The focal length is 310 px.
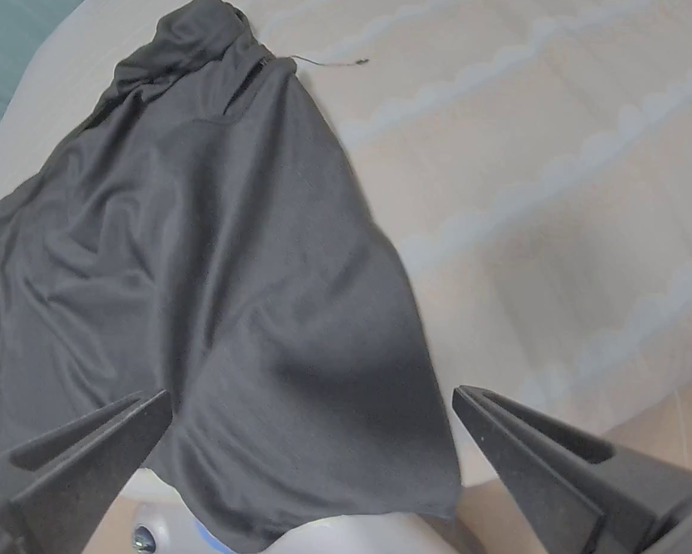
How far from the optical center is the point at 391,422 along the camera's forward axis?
12.9cm

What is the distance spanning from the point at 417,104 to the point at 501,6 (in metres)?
0.11

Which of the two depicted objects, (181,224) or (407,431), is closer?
(407,431)

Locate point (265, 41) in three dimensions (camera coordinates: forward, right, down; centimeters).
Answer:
(20.2, -6.1, -19.0)

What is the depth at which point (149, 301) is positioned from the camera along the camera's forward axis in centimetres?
16.3

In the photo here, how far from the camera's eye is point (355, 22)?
18.2cm

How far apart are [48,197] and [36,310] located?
14.8cm

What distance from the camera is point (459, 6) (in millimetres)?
163

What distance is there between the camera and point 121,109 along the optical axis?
0.21 meters

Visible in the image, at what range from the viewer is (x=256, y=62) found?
0.604 feet

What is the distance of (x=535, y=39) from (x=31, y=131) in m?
0.72

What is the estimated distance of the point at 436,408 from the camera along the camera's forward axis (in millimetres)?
126

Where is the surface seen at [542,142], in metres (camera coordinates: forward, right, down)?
(0.135, 0.101, -0.064)

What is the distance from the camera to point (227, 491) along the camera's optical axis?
0.14m

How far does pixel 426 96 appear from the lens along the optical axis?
0.16 m

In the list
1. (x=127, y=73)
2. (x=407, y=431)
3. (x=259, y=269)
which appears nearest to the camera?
(x=407, y=431)

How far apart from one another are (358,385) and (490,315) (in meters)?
0.06

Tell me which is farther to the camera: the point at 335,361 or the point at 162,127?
the point at 162,127

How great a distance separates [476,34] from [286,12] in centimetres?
16.1

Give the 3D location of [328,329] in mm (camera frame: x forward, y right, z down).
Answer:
(140, -8, 24)

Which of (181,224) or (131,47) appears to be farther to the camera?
(131,47)

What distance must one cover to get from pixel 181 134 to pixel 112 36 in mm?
436

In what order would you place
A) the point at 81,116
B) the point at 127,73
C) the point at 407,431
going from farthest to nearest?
the point at 81,116 > the point at 127,73 > the point at 407,431
